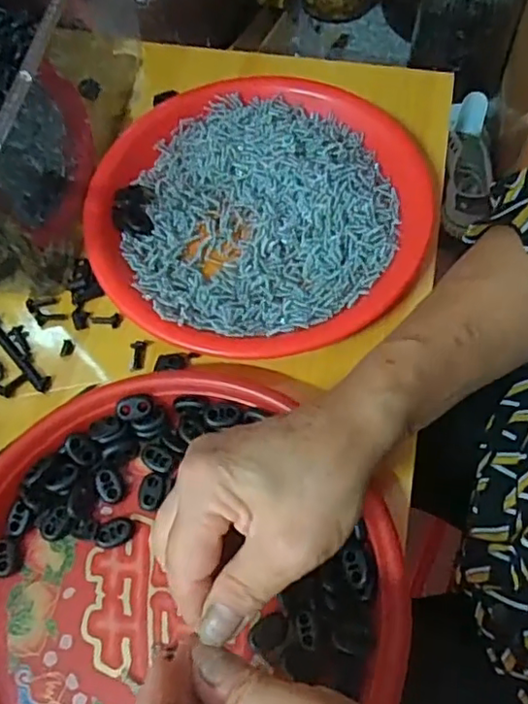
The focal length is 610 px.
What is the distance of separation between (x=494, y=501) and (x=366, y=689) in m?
0.138

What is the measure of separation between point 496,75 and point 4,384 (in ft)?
3.466

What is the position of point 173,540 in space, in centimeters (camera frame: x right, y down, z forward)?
(-3.5, 7.4, 24.3)

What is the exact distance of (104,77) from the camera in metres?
0.493

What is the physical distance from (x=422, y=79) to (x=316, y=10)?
0.826 meters

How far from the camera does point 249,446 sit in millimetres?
239

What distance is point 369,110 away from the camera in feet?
1.495

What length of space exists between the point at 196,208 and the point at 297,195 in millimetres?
73

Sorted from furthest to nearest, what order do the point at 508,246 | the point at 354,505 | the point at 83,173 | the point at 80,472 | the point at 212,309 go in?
the point at 83,173
the point at 212,309
the point at 80,472
the point at 508,246
the point at 354,505

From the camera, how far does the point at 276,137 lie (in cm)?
42.9

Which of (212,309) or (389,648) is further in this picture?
(212,309)

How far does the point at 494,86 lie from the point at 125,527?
1.097 m

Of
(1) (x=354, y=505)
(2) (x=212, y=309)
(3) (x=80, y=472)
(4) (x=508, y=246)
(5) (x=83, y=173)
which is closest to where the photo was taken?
(1) (x=354, y=505)

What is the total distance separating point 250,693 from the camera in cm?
22.8

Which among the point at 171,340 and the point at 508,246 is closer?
the point at 508,246

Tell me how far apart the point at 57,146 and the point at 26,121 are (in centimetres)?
2.5

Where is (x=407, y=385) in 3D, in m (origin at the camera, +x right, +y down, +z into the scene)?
(0.061, 0.014, 0.261)

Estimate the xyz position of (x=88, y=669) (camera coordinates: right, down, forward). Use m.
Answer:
(-0.090, 0.163, 0.321)

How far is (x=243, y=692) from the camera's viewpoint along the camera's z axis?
0.757ft

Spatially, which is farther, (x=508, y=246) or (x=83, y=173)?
(x=83, y=173)

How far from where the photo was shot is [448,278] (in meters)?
0.310

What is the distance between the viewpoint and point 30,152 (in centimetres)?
42.8

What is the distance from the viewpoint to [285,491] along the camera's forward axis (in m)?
0.230
